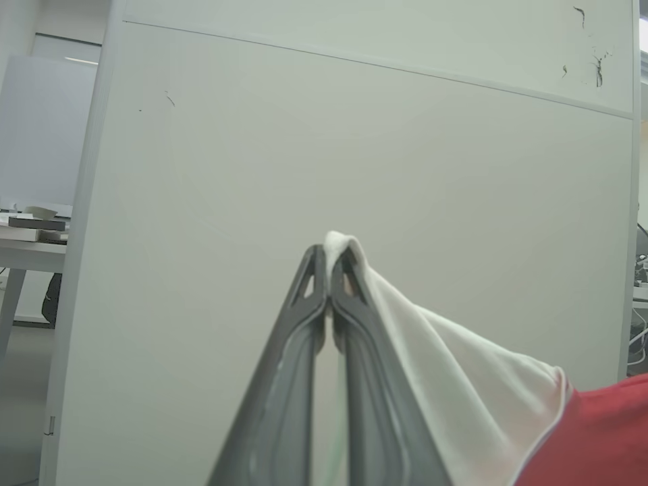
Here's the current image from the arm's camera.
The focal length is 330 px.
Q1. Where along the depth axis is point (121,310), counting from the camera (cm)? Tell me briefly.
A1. The z-distance from the camera to point (121,310) is 49.2 cm.

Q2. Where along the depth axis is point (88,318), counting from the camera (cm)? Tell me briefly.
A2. The z-distance from the camera to point (88,318) is 47.9 cm.

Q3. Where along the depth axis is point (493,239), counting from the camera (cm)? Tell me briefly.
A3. The z-distance from the camera to point (493,239) is 64.0 cm.

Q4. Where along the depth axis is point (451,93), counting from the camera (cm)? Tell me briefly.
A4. The z-distance from the camera to point (451,93) is 61.0 cm.

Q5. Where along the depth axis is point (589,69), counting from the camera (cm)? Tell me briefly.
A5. The z-distance from the camera to point (589,69) is 67.8 cm.

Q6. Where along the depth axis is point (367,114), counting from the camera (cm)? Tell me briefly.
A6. The z-distance from the camera to point (367,114) is 57.9 cm.

